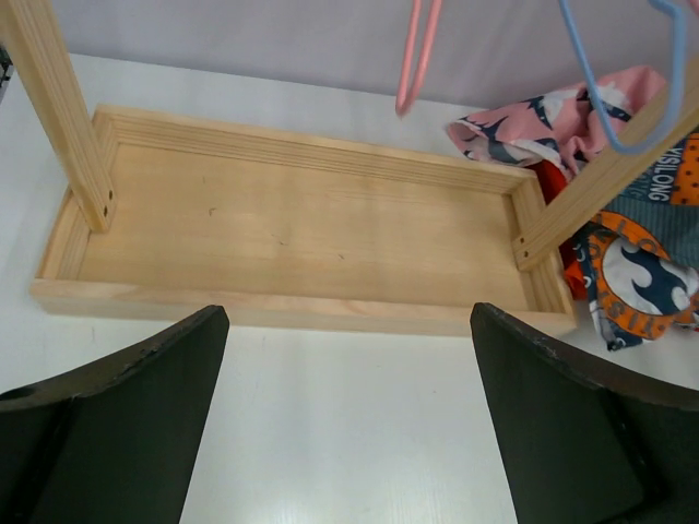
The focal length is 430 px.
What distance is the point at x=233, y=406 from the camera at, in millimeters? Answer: 408
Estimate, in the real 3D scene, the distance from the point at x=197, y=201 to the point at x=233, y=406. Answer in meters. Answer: 0.243
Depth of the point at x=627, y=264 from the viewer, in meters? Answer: 0.474
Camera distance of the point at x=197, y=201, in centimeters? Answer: 50.2
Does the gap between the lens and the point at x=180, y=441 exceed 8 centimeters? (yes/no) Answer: yes
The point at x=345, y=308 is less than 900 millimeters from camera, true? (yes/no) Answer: yes
